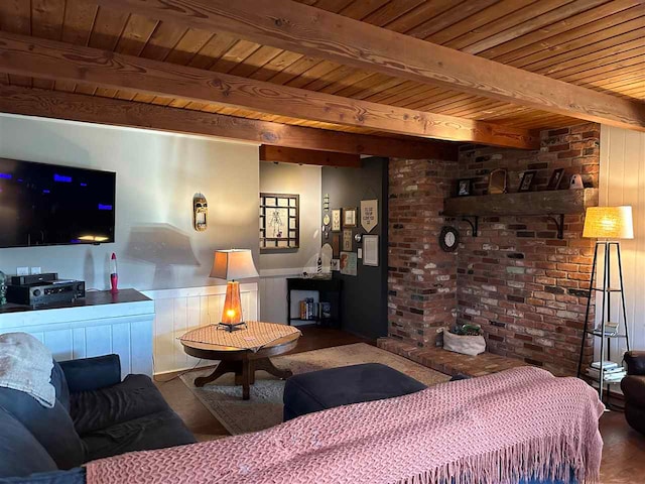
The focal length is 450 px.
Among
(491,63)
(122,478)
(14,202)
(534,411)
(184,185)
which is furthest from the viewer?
(184,185)

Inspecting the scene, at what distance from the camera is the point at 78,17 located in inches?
79.1

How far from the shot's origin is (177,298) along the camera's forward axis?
14.2ft

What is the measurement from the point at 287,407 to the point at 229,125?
2.29 meters

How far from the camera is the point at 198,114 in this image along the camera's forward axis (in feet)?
11.5

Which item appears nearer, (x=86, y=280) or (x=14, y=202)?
(x=14, y=202)

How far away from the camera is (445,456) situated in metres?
1.40

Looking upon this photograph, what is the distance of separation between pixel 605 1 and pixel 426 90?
4.32 ft

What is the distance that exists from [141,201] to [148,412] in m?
2.33

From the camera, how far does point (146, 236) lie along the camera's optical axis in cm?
418

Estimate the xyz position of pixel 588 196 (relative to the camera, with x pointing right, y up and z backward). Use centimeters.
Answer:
(221, 38, -376)

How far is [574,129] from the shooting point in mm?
3998

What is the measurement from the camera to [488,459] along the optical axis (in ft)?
4.83

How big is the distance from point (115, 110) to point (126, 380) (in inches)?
72.7

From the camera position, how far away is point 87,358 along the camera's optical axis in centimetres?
288

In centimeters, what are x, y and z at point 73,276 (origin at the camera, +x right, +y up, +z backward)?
(-210, -29, -381)

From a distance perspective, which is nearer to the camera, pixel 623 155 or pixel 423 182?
pixel 623 155

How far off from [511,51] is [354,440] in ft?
6.72

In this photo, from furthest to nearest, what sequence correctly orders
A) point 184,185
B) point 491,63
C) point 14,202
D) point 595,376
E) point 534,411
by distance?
point 184,185, point 595,376, point 14,202, point 491,63, point 534,411

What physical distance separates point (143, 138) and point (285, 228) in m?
2.59

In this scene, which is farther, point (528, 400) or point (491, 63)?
point (491, 63)

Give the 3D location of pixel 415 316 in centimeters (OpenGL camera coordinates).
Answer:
(104, -83, -506)

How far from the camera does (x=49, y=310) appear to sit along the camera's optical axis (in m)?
2.92
